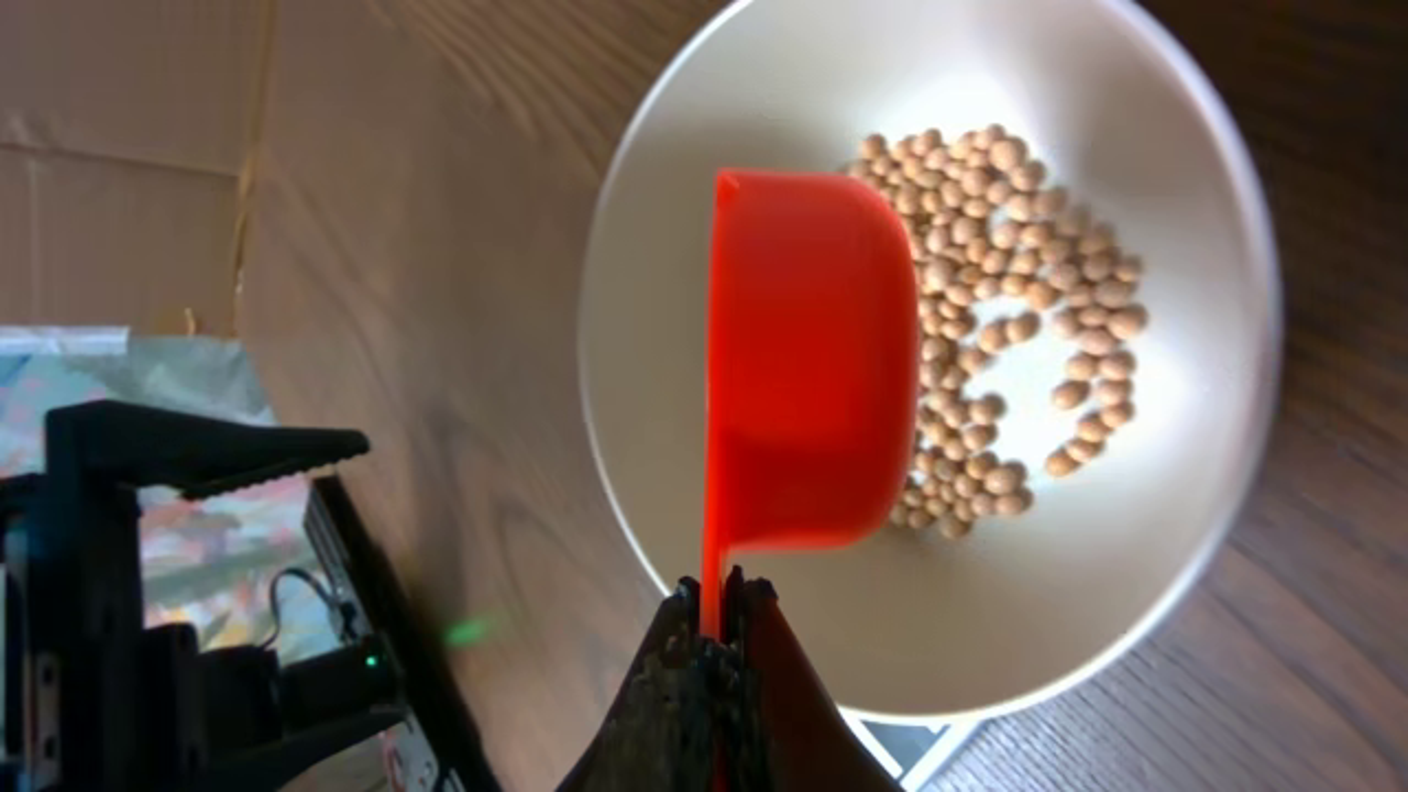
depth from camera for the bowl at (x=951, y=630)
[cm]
17.0 centimeters
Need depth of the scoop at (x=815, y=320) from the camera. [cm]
9.3 centimeters
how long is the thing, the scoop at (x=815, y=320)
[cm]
5.3 centimeters
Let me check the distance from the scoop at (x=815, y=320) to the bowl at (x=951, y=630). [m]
0.111 meters
